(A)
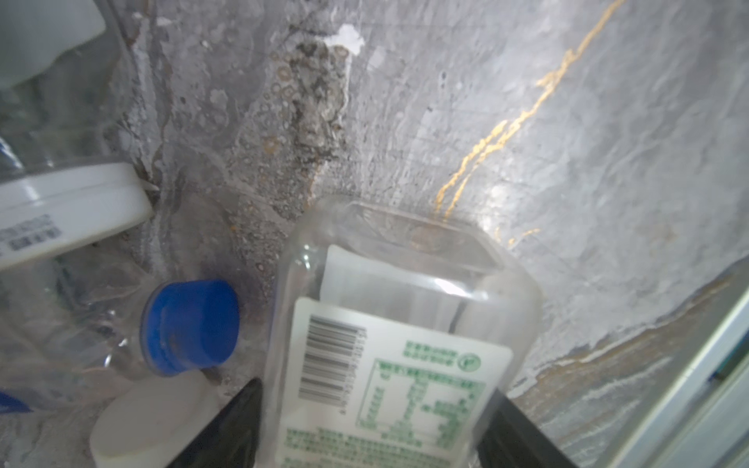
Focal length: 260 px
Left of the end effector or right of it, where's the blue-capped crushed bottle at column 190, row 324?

Left

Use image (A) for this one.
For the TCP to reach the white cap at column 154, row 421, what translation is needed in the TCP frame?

8cm to the left, 2cm down, 0cm forward

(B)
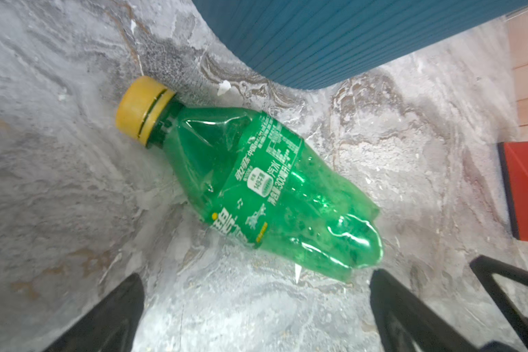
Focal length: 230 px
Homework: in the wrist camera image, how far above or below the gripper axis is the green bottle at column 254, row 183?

2cm up

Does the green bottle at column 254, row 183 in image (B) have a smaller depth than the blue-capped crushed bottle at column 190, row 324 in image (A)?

No

